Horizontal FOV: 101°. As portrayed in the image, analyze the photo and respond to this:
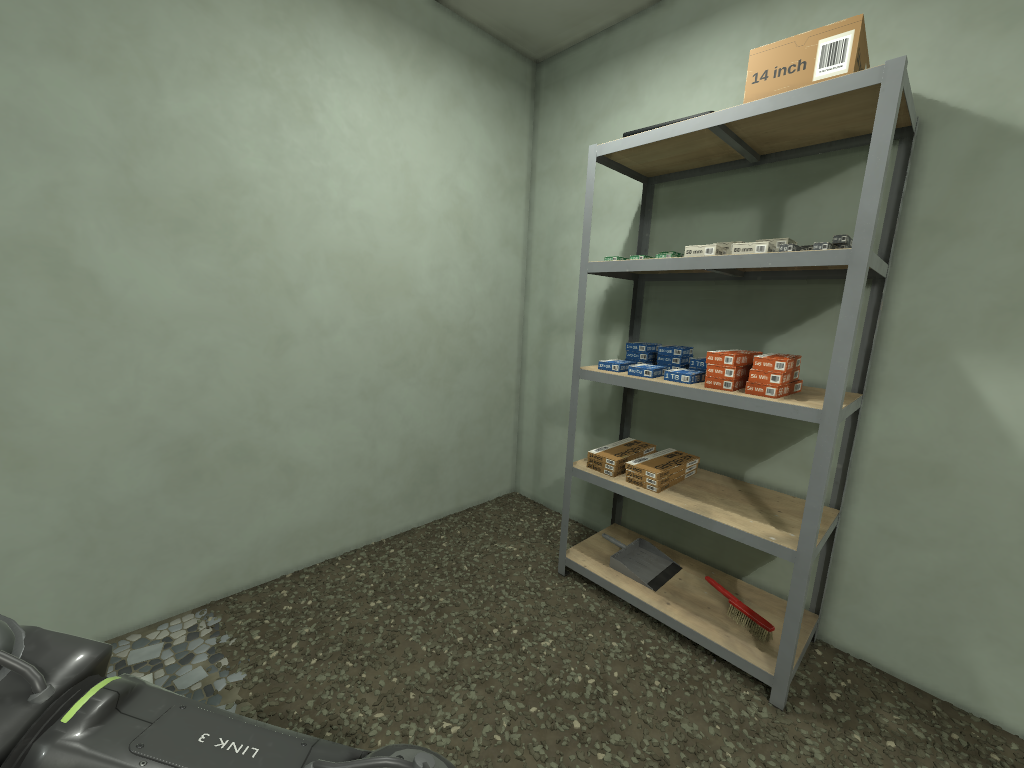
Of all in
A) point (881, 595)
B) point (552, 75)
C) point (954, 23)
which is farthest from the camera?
point (552, 75)

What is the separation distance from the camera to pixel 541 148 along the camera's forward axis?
2.36 m

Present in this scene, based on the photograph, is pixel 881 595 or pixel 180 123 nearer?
pixel 180 123

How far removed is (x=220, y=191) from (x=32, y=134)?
432 mm

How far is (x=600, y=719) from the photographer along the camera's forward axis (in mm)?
1255

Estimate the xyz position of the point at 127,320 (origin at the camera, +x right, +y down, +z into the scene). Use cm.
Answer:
(-122.6, -20.2, 135.8)

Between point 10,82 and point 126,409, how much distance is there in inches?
36.28

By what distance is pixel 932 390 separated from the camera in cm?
132.8

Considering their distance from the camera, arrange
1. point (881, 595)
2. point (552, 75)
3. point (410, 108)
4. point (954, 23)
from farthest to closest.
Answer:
point (552, 75)
point (410, 108)
point (881, 595)
point (954, 23)

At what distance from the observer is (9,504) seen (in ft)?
4.08

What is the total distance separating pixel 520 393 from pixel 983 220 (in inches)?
79.02

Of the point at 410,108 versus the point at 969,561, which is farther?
the point at 410,108

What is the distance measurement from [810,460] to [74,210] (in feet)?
8.30

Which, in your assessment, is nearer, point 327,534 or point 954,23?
point 954,23

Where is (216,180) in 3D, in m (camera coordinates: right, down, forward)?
(-1.010, -0.696, 1.456)

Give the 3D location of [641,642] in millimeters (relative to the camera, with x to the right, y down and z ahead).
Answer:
(471, 941, 1550)

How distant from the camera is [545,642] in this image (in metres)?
1.53

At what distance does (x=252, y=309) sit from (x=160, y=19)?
0.89 meters

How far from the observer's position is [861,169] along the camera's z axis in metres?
1.40

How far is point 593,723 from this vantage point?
123.9 cm

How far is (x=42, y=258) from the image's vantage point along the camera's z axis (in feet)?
3.98

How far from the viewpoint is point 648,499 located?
1575 millimetres

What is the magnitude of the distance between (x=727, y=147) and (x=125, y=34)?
1.95m
